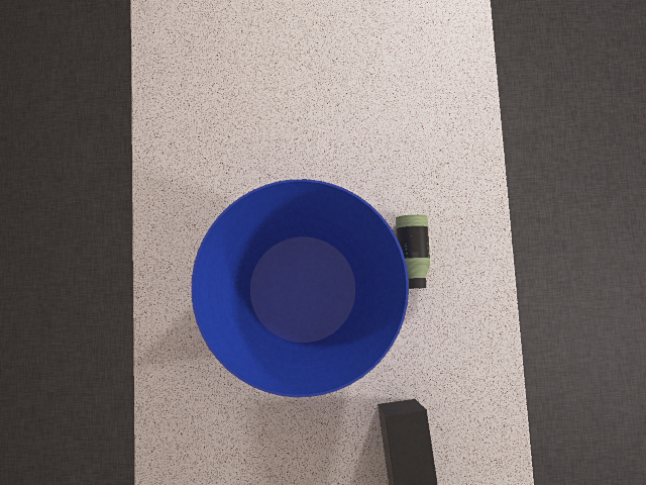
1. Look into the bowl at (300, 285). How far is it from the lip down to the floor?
123 mm.
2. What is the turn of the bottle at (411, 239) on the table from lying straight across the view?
88°.
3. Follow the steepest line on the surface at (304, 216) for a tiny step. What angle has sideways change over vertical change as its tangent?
24°.
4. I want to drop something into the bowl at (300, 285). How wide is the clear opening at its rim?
241 mm.
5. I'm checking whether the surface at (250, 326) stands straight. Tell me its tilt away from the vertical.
25°.
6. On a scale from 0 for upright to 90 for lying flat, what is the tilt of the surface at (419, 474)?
90°.
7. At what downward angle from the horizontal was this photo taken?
83°.
